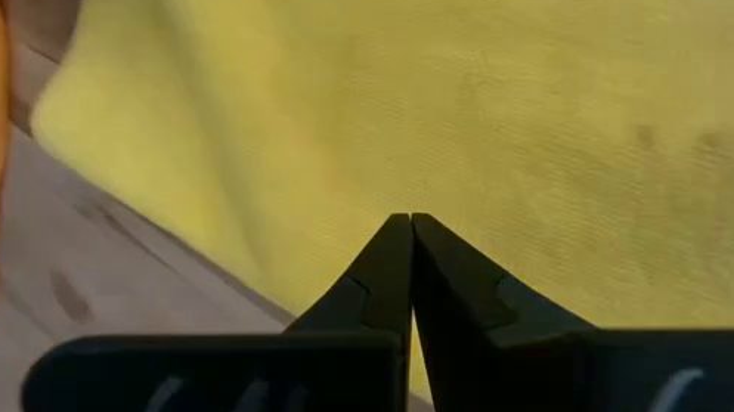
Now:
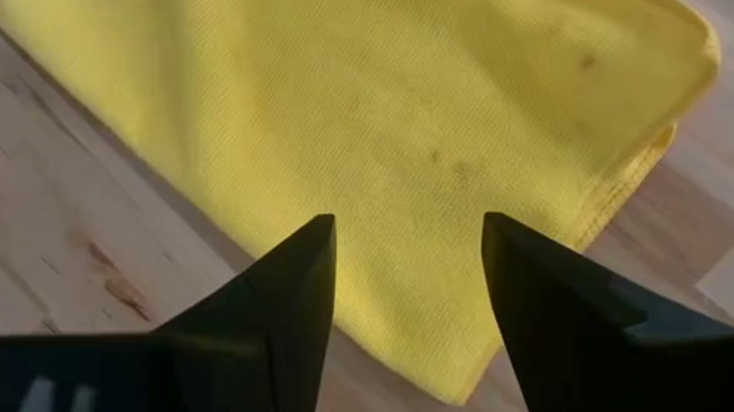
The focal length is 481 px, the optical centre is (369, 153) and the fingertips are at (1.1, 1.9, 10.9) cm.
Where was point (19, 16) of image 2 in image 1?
[57, 130]
